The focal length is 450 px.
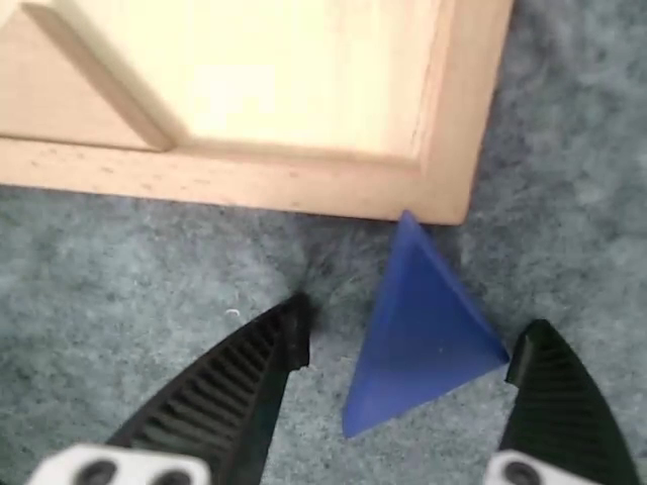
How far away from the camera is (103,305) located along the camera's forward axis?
4.78 inches

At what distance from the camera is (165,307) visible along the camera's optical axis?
121mm

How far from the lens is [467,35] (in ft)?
0.29

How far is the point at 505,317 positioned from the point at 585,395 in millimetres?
30

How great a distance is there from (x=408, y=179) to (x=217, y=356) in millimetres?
57

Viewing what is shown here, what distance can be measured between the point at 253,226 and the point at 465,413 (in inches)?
3.30

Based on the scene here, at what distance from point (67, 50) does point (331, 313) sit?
0.276 feet

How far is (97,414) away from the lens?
0.450 ft

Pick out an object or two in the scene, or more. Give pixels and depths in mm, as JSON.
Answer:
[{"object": "blue triangle", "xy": [425, 314], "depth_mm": 113}, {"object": "tray", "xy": [460, 112], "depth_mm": 95}]

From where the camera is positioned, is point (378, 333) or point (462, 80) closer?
point (462, 80)

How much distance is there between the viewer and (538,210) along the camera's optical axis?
0.355 ft

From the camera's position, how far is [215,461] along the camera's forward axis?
76 millimetres

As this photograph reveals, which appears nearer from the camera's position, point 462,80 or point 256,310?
point 462,80

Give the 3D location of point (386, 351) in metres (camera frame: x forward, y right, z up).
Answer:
(0.116, 0.014, -0.028)

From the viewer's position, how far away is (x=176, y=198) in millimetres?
104

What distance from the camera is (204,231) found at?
11.3 centimetres

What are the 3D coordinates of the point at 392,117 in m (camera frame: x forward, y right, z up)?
(0.101, 0.013, 0.028)
